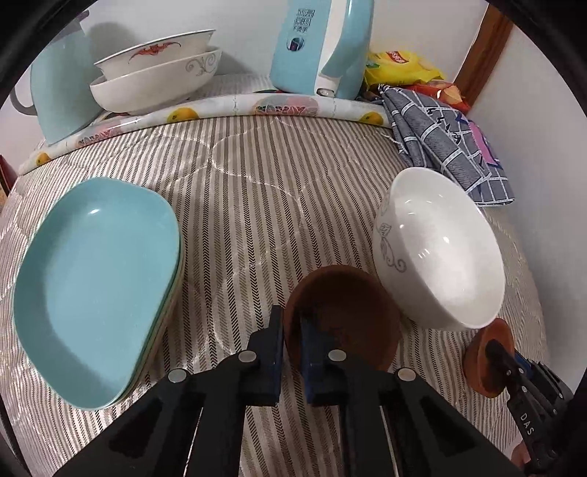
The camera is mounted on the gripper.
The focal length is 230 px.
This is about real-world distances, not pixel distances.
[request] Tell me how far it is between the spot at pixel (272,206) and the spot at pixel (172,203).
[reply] About 8.2 centimeters.
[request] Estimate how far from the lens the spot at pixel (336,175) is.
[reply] 20.8 centimeters from the camera.
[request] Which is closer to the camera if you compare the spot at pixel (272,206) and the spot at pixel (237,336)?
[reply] The spot at pixel (237,336), it seems.
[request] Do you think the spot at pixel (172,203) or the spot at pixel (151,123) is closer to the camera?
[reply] Pretty sure it's the spot at pixel (172,203).
